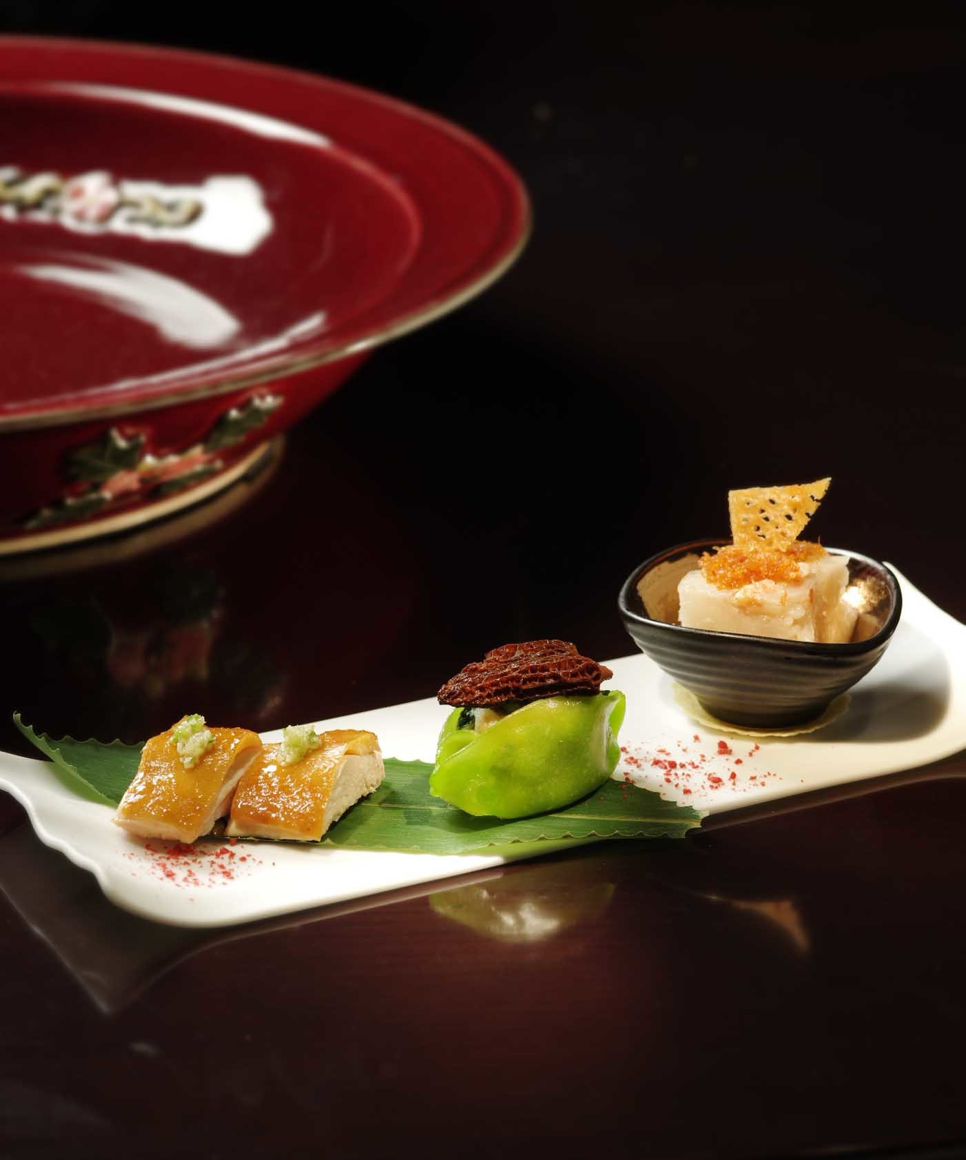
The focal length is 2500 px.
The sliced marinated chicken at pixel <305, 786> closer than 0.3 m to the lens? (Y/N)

N

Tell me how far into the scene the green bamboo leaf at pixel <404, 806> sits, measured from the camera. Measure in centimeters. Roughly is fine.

It's about 70 cm away.

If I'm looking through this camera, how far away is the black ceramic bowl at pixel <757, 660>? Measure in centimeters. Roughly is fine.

71 cm.

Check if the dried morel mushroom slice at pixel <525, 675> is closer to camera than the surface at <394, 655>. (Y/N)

Y

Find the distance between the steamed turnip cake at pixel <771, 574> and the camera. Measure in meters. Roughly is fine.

Estimated at 0.72 m.

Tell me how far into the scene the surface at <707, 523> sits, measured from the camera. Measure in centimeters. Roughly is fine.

93 cm from the camera.

